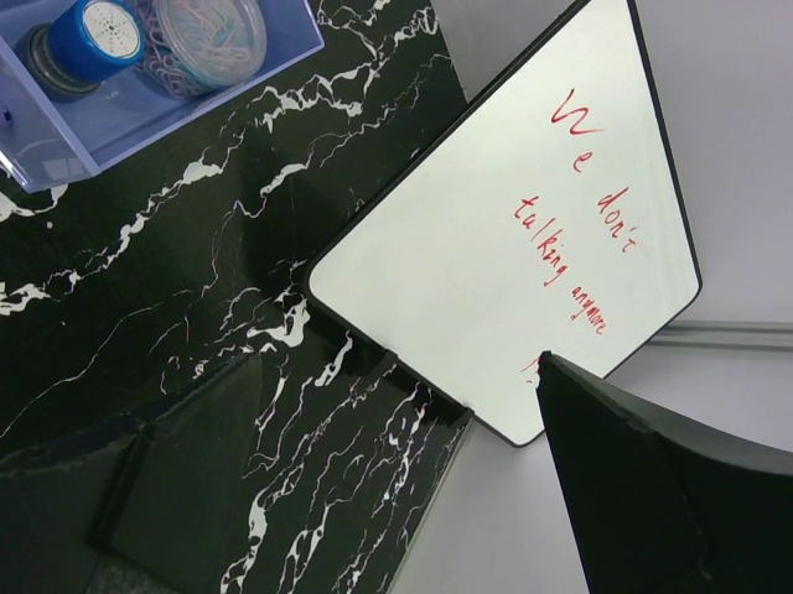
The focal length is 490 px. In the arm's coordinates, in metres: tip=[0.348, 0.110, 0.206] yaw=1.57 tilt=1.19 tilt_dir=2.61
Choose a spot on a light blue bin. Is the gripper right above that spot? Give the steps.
Light blue bin: at (53, 142)
Going straight down, the gripper lands at: (125, 350)
Error right in the image ≈ -0.057 m
Error up in the image ≈ 0.085 m
Image right, in the arm's axes = (cos(yaw), sin(yaw)) = (cos(1.57), sin(1.57)) = (0.001, 1.000)
Image up, in the arm's axes = (-sin(yaw), cos(yaw)) = (-1.000, 0.001)
Move = error right × image right + error up × image up = -0.057 × (0.001, 1.000) + 0.085 × (-1.000, 0.001) = (-0.085, -0.057) m
Goal = tip + move = (0.348, 0.110) + (-0.085, -0.057) = (0.263, 0.053) m
Length of the move = √((-0.085)² + (-0.057)²) = 0.102 m
Lined up (within 0.02 m)? 0.102 ≥ 0.02, so no
